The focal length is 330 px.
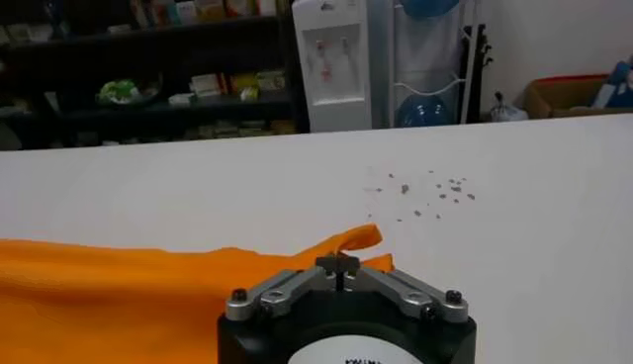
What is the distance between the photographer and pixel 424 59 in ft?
5.501

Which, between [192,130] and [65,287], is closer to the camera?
[65,287]

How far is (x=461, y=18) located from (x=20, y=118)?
99.68 inches

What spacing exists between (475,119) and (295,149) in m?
1.479

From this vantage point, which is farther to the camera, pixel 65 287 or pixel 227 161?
pixel 227 161

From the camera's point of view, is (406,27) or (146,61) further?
(146,61)

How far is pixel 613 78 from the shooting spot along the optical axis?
56.15 inches

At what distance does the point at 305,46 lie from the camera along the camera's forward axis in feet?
4.515

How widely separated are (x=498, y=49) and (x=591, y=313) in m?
1.724

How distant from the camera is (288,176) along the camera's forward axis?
429 mm

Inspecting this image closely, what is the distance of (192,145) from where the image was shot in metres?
0.543

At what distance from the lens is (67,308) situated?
0.888 ft

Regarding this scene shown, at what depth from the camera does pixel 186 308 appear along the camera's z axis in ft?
0.863

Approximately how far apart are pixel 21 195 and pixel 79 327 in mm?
350

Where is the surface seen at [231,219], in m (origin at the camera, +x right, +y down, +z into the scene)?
(-0.101, 0.038, 0.374)

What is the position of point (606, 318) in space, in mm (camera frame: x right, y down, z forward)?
(202, 94, 229)

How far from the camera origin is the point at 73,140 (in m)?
1.941

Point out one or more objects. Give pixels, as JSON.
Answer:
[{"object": "orange cloth", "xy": [148, 286]}]
